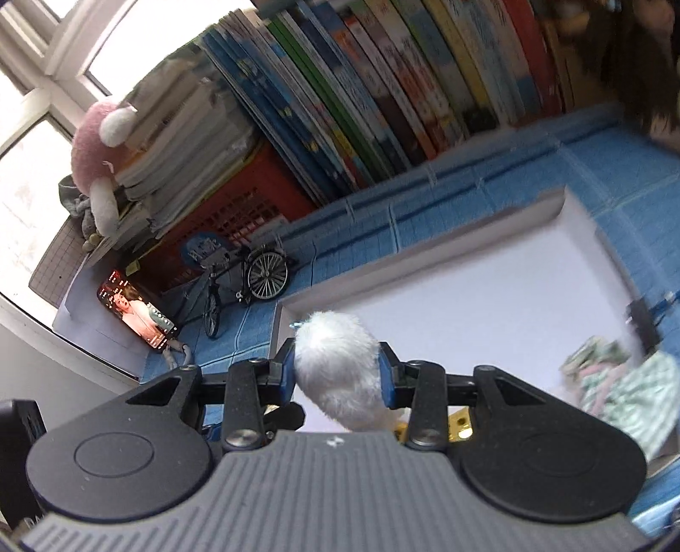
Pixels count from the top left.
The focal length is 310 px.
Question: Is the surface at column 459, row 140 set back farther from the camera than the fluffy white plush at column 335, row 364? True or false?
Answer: true

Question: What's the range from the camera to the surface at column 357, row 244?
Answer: ~365 mm

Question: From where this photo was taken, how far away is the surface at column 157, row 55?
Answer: ~428 mm

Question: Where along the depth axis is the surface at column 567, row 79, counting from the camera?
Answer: ~252 mm

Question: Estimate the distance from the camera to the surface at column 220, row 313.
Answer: ~404 mm

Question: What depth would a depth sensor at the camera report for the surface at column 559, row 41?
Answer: ~220 mm

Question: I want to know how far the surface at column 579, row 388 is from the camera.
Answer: ~134 mm

